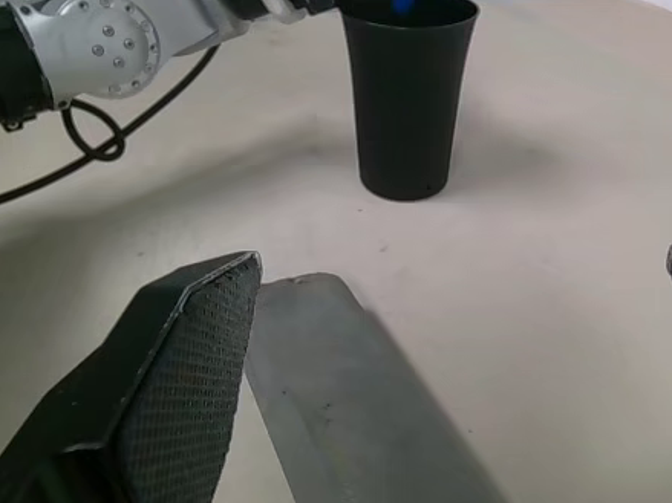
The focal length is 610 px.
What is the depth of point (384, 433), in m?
0.216
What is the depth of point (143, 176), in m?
0.389
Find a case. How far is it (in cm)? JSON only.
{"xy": [371, 453], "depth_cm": 20.9}
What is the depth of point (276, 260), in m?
0.330
